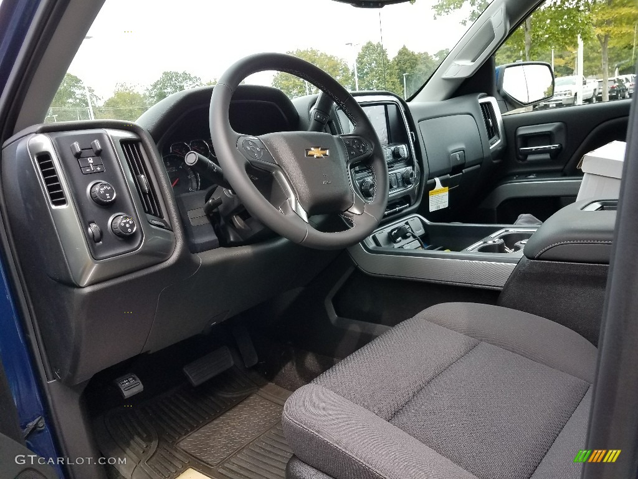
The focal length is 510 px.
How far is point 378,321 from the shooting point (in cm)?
172

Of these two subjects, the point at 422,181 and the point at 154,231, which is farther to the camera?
the point at 422,181

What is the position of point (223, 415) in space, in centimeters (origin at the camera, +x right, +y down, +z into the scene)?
(-32, 60, 172)

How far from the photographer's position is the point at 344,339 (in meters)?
1.79

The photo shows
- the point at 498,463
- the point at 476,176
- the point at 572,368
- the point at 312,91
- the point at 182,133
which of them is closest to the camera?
the point at 498,463

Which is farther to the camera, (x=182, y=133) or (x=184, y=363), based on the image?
(x=184, y=363)

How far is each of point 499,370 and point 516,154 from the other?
6.36 feet

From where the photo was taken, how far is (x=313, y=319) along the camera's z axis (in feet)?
6.14

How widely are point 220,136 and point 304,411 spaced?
58cm

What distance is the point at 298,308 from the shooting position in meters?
1.90

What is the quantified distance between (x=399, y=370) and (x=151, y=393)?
1.09 metres

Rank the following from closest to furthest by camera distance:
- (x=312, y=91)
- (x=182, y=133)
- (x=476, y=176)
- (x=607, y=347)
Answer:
1. (x=607, y=347)
2. (x=182, y=133)
3. (x=312, y=91)
4. (x=476, y=176)

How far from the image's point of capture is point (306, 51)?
149cm

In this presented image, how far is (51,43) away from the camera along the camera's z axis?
100 cm

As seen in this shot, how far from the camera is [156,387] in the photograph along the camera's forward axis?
1761mm

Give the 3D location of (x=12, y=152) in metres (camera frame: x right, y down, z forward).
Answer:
(-0.64, -0.18, 1.06)

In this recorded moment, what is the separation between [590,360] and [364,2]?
0.98 metres

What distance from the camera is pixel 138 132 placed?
46.1 inches

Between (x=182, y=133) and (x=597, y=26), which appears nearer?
(x=182, y=133)

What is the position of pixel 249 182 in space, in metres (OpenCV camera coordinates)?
(-0.15, -0.12, 1.06)

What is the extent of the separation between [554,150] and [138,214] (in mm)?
2152

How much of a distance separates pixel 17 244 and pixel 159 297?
0.33 metres

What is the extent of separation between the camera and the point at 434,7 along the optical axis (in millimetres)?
2191
